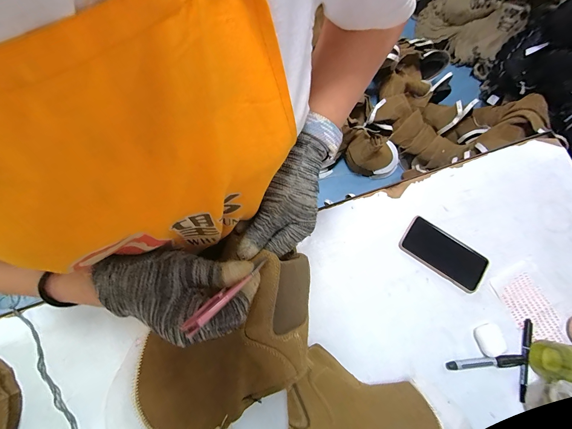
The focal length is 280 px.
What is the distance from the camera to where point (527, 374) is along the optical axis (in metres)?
0.513

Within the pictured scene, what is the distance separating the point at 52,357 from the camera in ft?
1.648

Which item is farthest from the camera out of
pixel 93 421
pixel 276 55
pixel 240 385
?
pixel 93 421

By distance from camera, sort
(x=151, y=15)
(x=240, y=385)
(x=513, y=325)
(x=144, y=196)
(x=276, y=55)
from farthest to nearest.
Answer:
(x=513, y=325) → (x=240, y=385) → (x=144, y=196) → (x=276, y=55) → (x=151, y=15)

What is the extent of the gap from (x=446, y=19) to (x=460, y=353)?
6.234ft

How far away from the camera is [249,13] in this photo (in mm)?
147

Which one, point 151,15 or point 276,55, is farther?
point 276,55

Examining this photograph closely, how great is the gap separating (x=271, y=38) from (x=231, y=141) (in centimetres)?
6.4

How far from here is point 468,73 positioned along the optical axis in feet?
5.585

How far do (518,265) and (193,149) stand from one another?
0.659 m

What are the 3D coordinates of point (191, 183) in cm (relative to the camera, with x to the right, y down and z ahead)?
(-6.5, -2.1, 19.7)

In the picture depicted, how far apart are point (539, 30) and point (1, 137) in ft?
6.425

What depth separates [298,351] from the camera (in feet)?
0.993

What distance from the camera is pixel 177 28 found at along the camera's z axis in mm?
136

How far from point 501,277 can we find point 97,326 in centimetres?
78.0

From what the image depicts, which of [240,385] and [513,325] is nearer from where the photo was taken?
[240,385]

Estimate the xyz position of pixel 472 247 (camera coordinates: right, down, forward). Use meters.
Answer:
(0.372, 0.067, 0.566)

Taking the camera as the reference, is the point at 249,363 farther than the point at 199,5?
Yes

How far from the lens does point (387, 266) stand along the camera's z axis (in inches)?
21.77

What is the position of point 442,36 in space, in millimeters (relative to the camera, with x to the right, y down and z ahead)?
(940, -1066, 1701)

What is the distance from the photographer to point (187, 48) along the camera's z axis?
143 mm

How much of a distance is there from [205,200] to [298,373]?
0.214 metres

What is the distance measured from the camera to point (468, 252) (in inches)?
22.21
